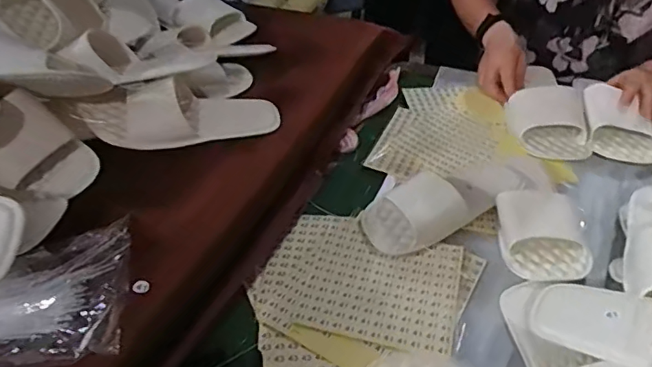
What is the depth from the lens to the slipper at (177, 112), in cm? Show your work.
Opposite edges: (90, 129), (272, 103)
Physical span across the view ≈ 22.9 cm
Span in the image = √((272 - 90)² + (129 - 103)²) = 184 px
Focal length ≈ 510 px
Depth = focal length · physical span / span in the image = 510 · 22.9 / 184 = 63.5 cm
